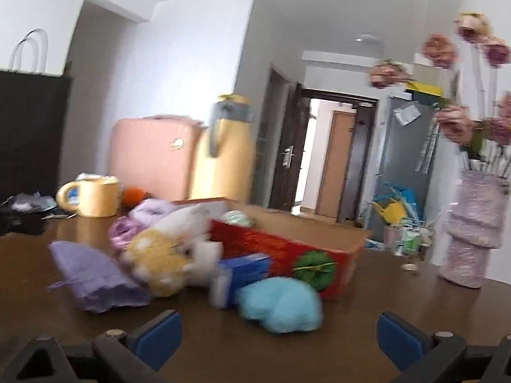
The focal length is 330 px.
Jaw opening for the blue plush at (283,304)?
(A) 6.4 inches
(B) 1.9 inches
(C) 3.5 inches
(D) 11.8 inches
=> (C)
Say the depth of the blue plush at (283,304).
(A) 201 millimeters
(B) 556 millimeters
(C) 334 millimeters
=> (C)
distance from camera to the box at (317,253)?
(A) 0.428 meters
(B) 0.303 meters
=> (A)
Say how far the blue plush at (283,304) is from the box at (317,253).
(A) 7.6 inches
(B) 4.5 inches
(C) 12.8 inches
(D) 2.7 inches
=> (B)
